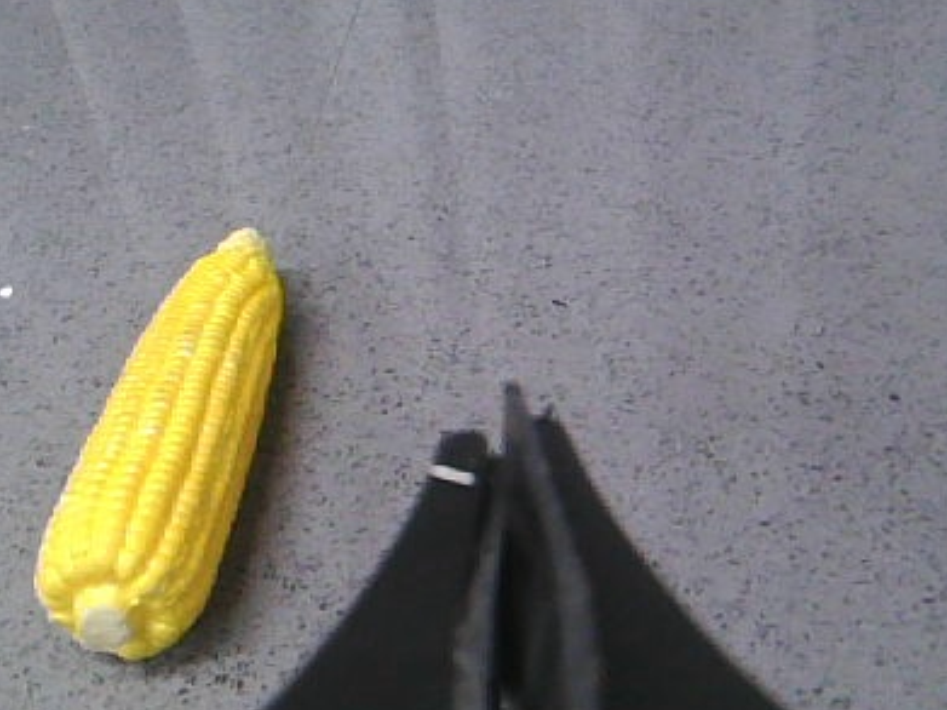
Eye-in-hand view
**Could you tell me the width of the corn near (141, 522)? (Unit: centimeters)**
4.7cm

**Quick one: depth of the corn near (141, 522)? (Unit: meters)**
0.327m

